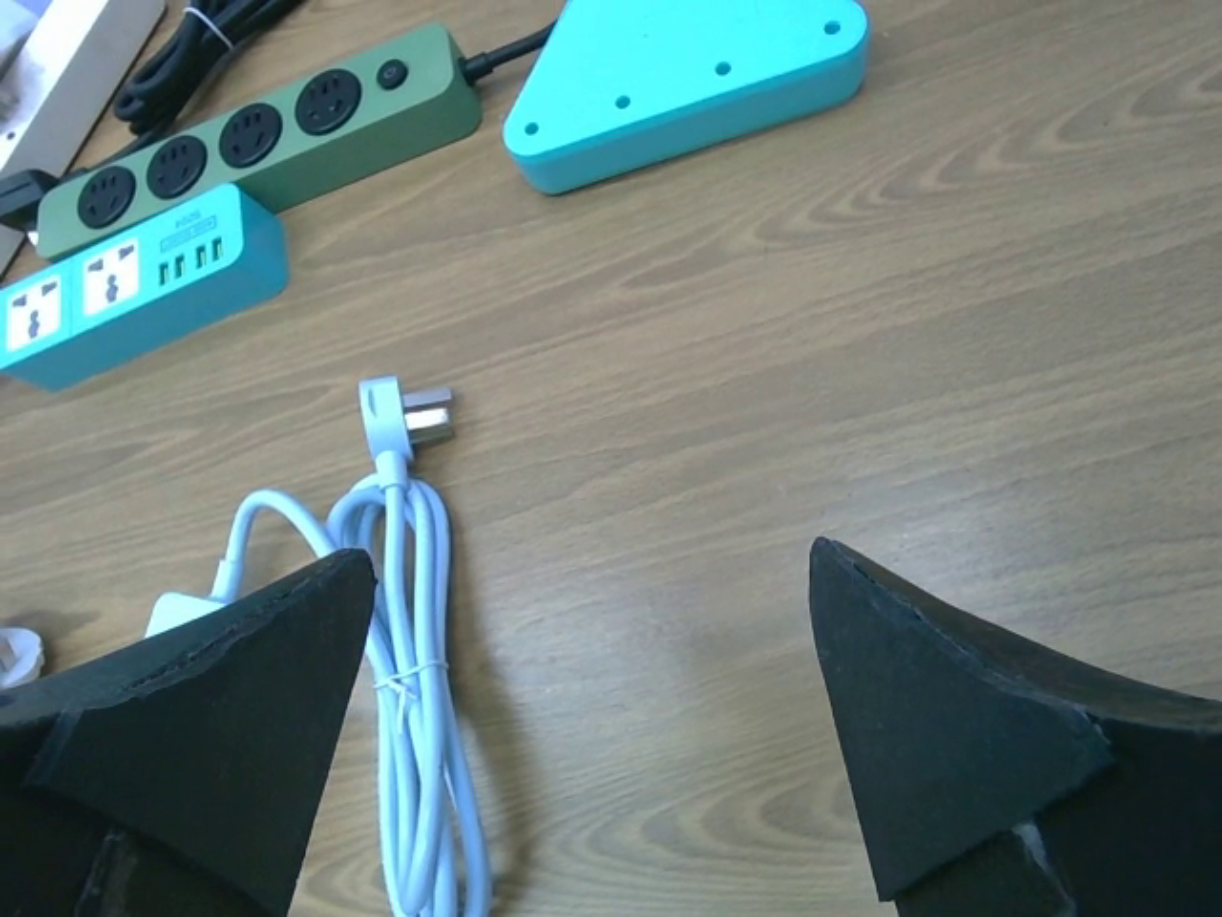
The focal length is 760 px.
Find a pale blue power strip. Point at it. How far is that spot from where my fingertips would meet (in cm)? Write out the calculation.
Where the fingertips would meet: pixel (588, 561), depth ~ 14.9 cm
Pale blue power strip: pixel (201, 262), depth ~ 36.0 cm
Ahead = object depth - fingertip depth = 36.0 - 14.9 = 21.1 cm
Right of the fingertips ~ -19.4 cm
Down from the fingertips ~ -11.6 cm
Straight-line distance = sqrt(ahead**2 + right**2 + down**2) = sqrt(21.1**2 + (-19.4)**2 + (-11.6)**2) = 30.9 cm
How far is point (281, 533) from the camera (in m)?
0.337
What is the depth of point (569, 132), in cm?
31.4
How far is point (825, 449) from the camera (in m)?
0.279
